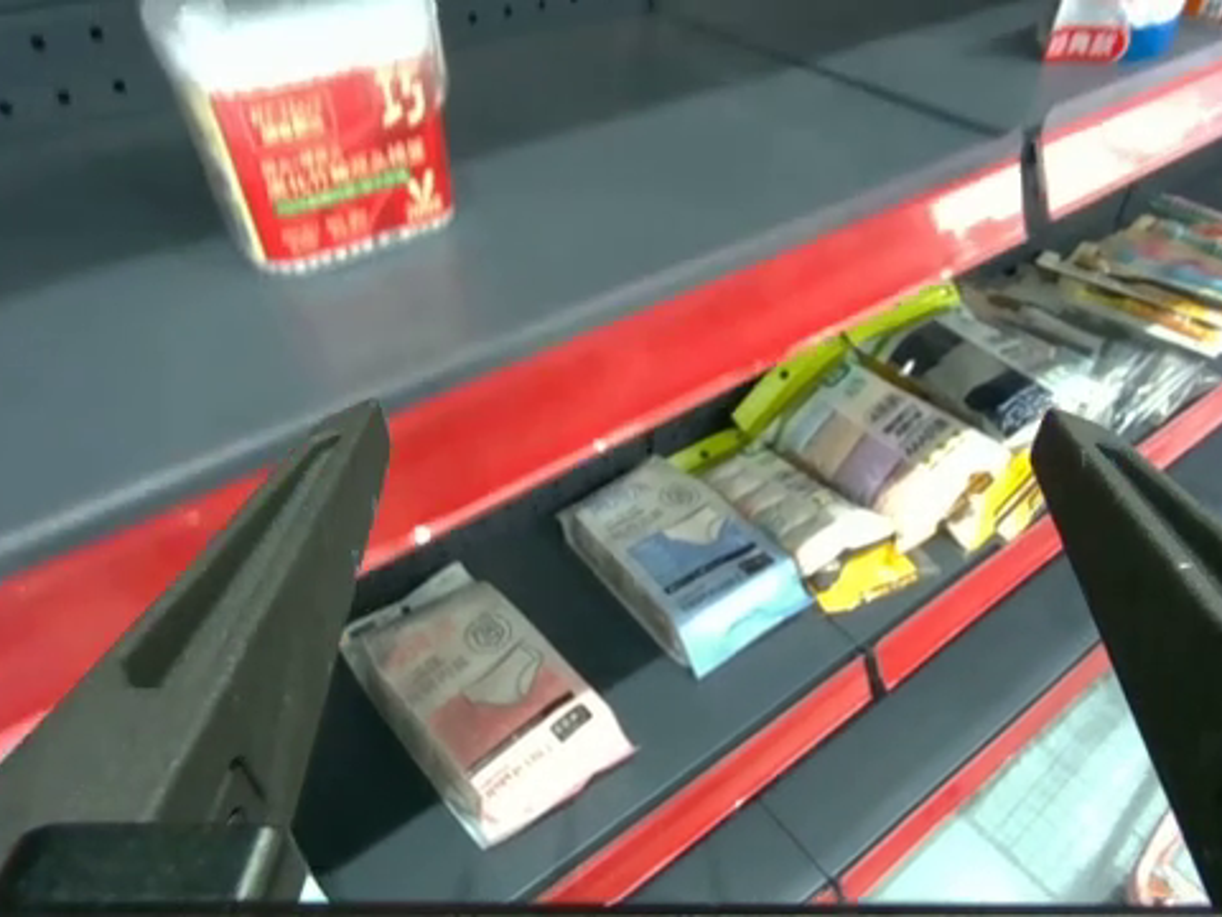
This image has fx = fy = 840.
Prompt: In the sentence 'the pale blue packet at (696, 571) is ___ than the red label at (334, 141)', which word makes the sentence true, bigger or smaller?
Response: Bigger.

Prompt: Between the claim that the red label at (334, 141) is further left than the pale blue packet at (696, 571) and the claim that the pale blue packet at (696, 571) is further left than the red label at (334, 141), which is mistaken, the second claim or the first claim?
Response: The second claim.

Prompt: If each were laid down on its own shelf, which would need the longer shelf, the red label at (334, 141) or the pale blue packet at (696, 571)?
Response: The pale blue packet.

Prompt: If you trim the photo inward from its right edge, which gets cut off first, the red label at (334, 141) or the pale blue packet at (696, 571)?
Response: The pale blue packet.

